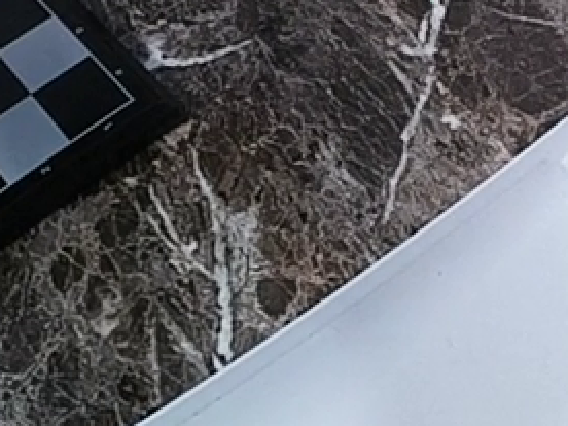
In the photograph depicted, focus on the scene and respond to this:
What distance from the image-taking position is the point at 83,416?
0.821ft

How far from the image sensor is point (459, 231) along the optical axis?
0.292 m

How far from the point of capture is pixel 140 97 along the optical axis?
29.2 cm

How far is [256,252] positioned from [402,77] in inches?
4.42

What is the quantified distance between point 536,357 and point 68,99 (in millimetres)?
222

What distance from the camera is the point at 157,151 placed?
0.300 m

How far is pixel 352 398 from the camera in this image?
0.260m

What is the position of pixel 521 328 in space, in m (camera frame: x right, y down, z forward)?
(0.098, 0.045, 0.277)

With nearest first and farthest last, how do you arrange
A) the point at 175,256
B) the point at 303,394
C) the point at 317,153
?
the point at 303,394
the point at 175,256
the point at 317,153

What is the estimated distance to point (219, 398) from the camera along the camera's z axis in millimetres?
255

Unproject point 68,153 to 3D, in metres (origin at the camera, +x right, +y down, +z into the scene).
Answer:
(-0.087, -0.025, 0.277)

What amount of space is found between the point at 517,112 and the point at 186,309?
180 mm

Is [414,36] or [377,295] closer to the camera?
[377,295]

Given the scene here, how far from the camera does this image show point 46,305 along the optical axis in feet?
0.877

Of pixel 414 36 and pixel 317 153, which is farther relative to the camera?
pixel 414 36

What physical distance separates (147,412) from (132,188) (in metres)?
0.094

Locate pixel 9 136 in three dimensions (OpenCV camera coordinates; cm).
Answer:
(-11.4, -3.3, 28.0)

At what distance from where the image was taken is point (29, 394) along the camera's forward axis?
0.252 meters

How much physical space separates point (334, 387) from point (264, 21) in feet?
0.576

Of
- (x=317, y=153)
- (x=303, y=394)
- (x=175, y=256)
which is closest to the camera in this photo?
(x=303, y=394)

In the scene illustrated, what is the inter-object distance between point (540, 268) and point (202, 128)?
0.516 ft

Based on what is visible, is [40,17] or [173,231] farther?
[40,17]

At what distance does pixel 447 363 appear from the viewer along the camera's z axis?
269 millimetres
